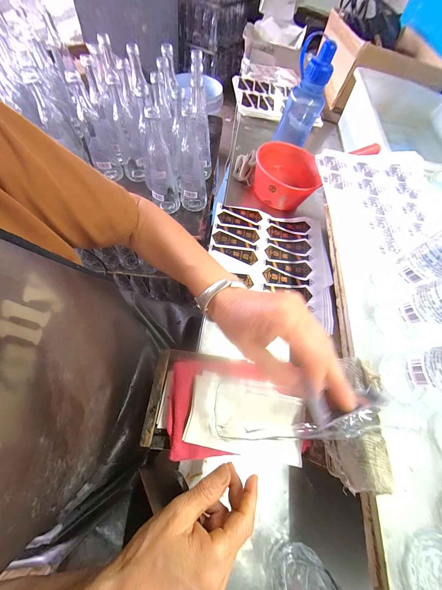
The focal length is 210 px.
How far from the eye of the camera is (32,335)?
0.573 feet

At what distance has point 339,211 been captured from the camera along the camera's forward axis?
1.376 feet

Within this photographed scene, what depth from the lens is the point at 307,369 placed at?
0.510 feet

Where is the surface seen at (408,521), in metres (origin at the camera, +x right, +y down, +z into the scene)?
(0.188, 0.227, 0.213)

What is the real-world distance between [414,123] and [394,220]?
86.3 cm

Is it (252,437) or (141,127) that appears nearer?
(252,437)

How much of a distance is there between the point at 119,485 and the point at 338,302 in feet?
1.487

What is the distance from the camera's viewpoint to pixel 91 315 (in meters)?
0.222

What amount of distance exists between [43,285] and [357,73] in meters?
1.185

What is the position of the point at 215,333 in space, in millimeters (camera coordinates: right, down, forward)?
(-10, 68, 375)

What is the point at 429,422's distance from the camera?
0.850 feet

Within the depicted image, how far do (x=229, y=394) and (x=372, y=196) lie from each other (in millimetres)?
495

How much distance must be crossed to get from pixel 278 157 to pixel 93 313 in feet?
1.961

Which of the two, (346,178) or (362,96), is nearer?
(346,178)

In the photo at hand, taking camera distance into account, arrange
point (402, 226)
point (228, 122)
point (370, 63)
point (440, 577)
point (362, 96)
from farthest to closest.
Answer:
point (228, 122), point (370, 63), point (362, 96), point (402, 226), point (440, 577)

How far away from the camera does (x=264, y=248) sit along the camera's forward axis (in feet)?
1.597

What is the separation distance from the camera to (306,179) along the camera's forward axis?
589 mm

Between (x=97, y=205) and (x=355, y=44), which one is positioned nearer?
(x=97, y=205)

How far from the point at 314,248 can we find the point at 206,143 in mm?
397

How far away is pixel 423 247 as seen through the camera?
276 millimetres

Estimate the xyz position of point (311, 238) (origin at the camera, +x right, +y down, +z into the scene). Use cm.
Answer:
(21.8, -13.5, 50.9)

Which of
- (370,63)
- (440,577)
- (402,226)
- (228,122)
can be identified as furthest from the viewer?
(228,122)

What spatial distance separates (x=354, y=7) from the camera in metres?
1.122
